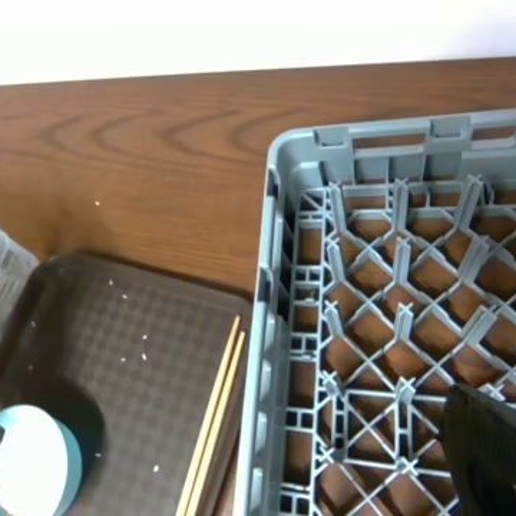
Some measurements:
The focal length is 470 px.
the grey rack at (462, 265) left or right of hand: right
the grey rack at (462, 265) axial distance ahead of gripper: 11.3 in
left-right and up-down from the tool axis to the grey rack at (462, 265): right: 8.6 in, down: 4.0 in
